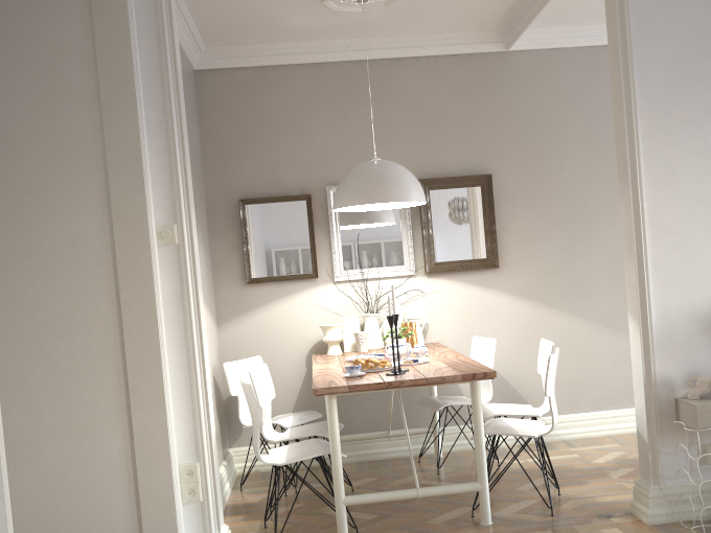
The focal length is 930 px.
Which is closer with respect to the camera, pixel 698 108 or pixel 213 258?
pixel 698 108

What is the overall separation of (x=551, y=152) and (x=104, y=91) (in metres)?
3.36

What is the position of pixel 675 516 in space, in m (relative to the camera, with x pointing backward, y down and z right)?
(-4.10, 1.14, 1.46)

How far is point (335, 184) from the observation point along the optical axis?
622cm

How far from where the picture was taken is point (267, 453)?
5840 millimetres

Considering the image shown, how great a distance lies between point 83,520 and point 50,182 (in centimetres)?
141

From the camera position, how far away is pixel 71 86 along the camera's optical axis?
391cm

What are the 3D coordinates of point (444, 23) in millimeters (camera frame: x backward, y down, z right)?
(-5919, -1535, 568)

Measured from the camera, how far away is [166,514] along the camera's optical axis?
3.90 meters

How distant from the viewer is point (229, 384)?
5631mm

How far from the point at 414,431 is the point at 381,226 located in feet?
4.53

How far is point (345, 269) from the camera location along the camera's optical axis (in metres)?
6.21

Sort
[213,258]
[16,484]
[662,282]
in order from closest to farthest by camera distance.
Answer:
[16,484]
[662,282]
[213,258]

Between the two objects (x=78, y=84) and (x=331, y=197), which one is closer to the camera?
(x=78, y=84)

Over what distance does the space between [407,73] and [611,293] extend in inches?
80.3

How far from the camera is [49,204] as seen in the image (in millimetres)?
3905

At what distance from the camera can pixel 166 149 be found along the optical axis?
406 centimetres

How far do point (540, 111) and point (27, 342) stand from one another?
3797 millimetres

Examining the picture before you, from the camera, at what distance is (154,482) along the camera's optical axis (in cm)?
389

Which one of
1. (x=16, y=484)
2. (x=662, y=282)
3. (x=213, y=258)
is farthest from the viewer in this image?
(x=213, y=258)

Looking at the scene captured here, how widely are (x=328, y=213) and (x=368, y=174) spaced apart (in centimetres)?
115

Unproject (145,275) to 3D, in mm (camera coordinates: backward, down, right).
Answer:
(-3909, 39, -868)

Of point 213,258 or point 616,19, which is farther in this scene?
point 213,258
